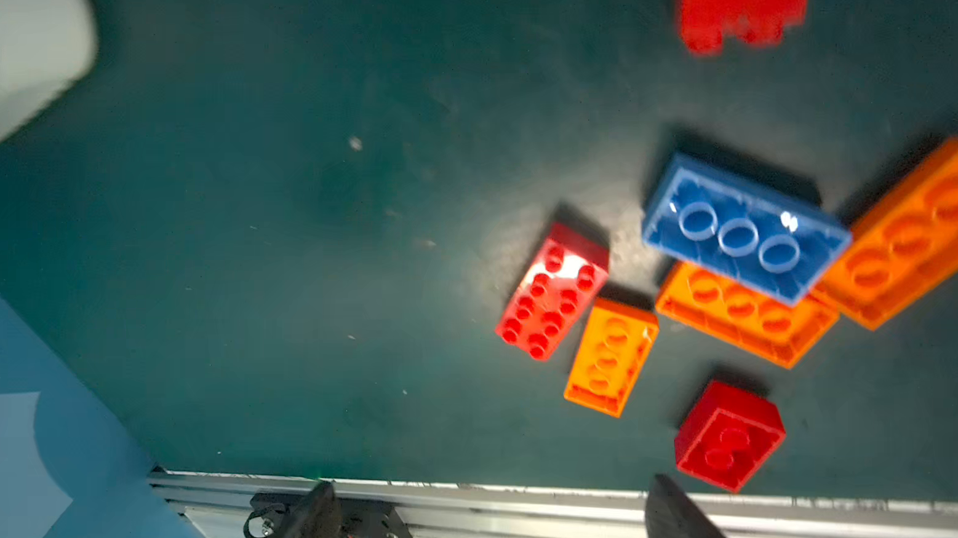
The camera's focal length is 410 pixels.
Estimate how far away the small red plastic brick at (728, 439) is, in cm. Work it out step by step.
Actual span ~ 5.0 cm
Edges: (707, 482), (751, 394)
Span in pixels = sqrt((751 - 707)**2 + (482 - 394)**2) = 98 px
Depth = focal length * actual span / span in pixels = 410 * 5.0 / 98 = 20.9 cm
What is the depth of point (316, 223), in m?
0.248
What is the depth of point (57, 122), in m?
0.273
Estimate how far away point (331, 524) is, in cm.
9.1
